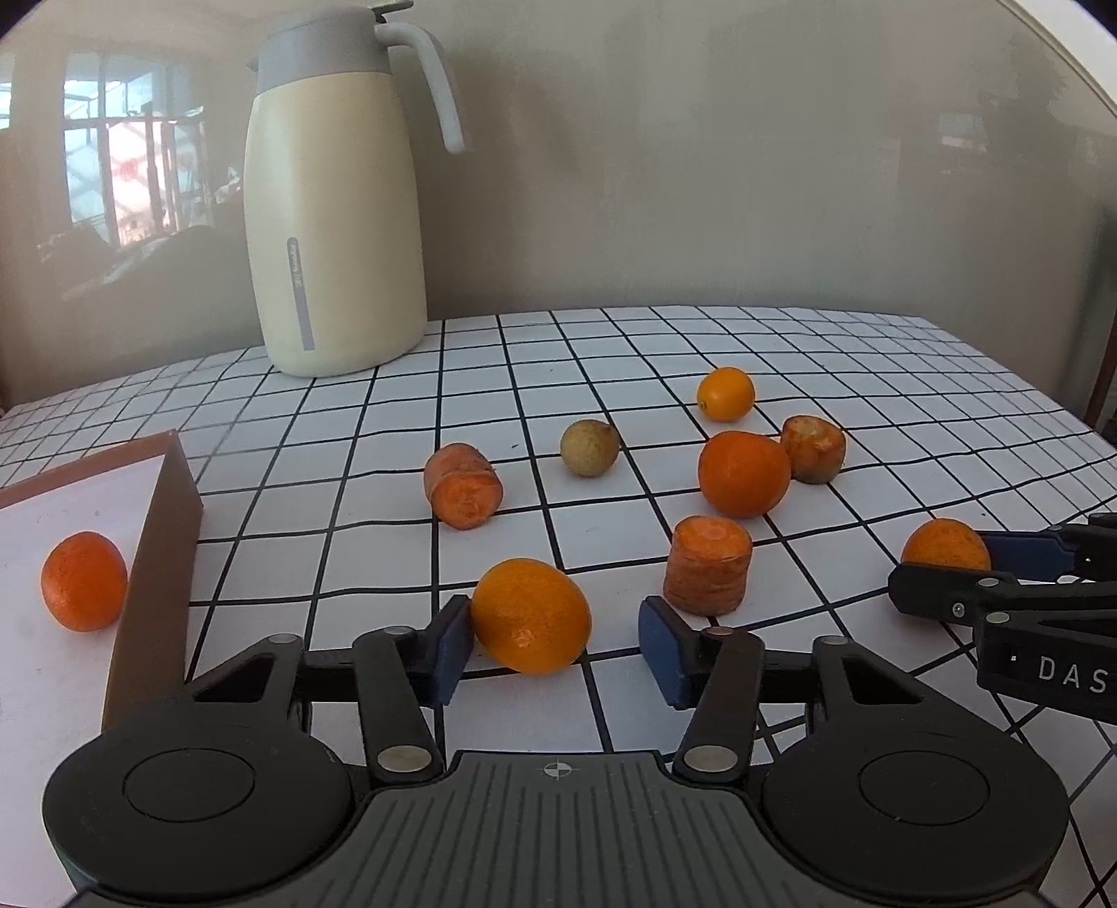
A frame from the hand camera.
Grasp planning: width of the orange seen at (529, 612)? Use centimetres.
It's about 4 cm across.

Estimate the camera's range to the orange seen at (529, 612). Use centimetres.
Roughly 14 cm.

